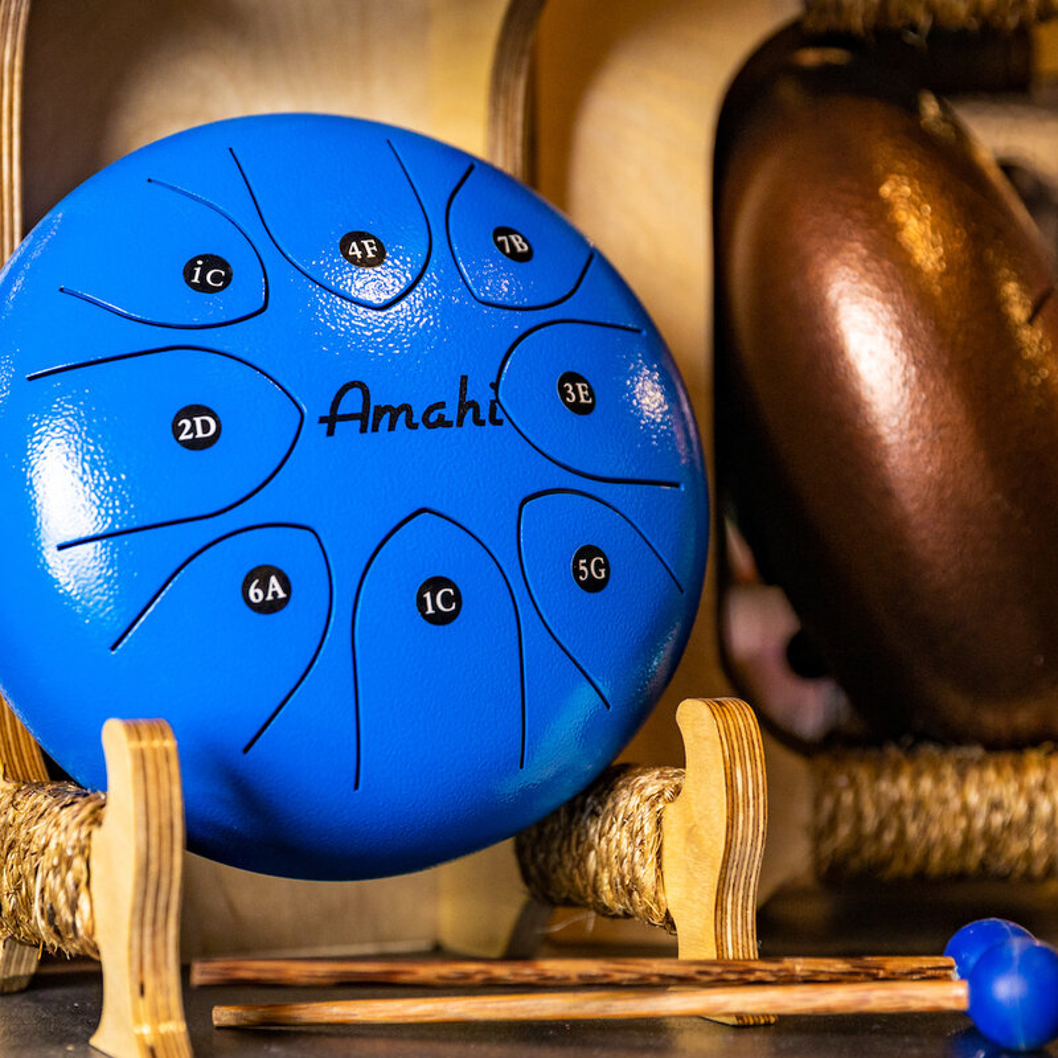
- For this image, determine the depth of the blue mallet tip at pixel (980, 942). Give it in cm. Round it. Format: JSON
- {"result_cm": 53}
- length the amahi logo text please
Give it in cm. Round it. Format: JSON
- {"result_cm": 5}
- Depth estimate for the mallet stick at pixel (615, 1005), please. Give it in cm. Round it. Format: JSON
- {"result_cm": 49}
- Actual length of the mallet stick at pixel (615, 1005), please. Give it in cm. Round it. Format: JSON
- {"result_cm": 19}
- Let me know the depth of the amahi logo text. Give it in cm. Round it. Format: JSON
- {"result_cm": 53}
